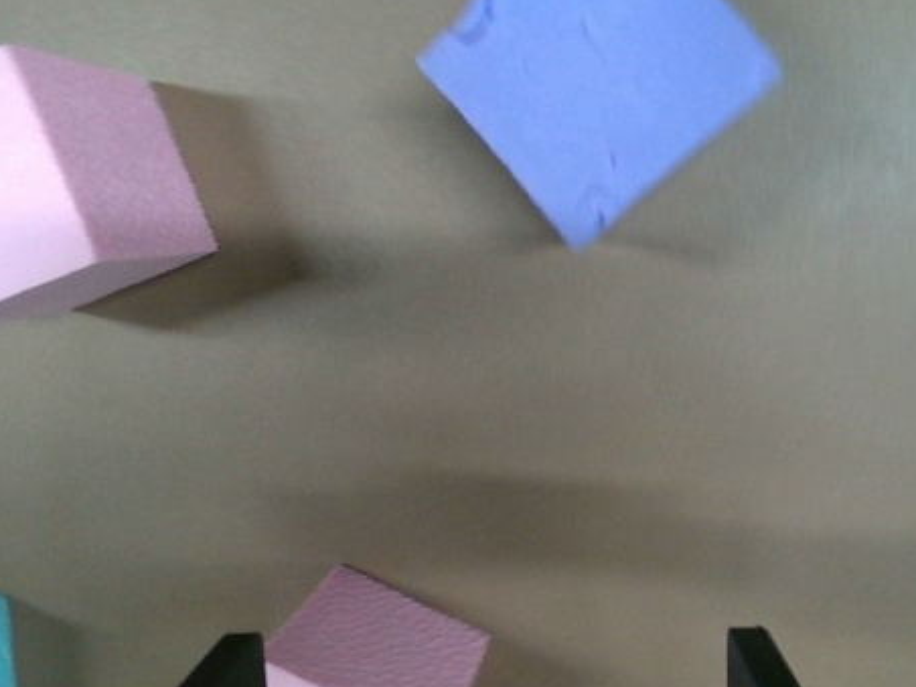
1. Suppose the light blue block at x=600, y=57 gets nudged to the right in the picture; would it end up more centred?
No.
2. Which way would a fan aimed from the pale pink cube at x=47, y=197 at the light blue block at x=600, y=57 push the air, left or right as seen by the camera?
Right.
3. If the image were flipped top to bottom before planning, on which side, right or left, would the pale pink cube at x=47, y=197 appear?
Left.
